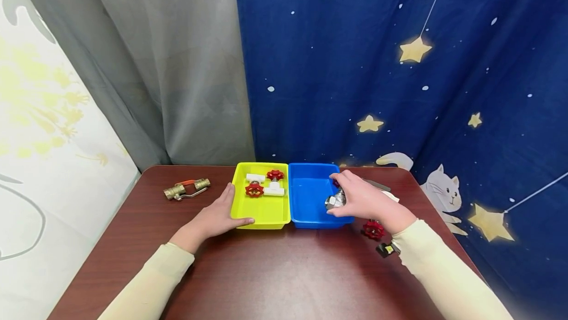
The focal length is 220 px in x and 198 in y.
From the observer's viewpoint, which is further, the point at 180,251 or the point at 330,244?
the point at 330,244

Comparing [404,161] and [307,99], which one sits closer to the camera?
[307,99]

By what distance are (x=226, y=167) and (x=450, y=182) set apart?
0.730m

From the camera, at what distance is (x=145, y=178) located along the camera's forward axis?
74.7 centimetres

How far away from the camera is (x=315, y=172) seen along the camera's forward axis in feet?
2.446

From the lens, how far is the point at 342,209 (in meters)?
0.498

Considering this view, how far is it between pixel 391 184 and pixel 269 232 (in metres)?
0.473

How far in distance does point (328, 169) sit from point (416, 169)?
0.366 m

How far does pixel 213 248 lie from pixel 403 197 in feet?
2.026

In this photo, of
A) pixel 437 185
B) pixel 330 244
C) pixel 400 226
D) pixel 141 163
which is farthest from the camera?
pixel 141 163

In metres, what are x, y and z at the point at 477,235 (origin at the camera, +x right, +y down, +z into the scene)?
(0.504, 0.219, 0.558)

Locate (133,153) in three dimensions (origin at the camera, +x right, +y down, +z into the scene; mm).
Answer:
(-504, -24, 734)

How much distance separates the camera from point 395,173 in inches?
32.86

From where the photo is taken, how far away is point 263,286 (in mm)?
503

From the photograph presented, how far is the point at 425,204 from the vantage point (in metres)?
0.710

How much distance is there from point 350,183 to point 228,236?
14.38 inches

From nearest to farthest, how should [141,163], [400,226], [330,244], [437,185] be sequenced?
[400,226], [330,244], [437,185], [141,163]

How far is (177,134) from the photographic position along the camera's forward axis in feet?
2.451

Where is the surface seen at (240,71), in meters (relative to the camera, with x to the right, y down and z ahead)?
(-0.111, -0.255, 0.566)

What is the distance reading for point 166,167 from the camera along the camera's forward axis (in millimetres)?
809

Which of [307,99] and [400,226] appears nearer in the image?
[400,226]

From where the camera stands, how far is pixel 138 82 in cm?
66.0

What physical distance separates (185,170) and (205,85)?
366mm
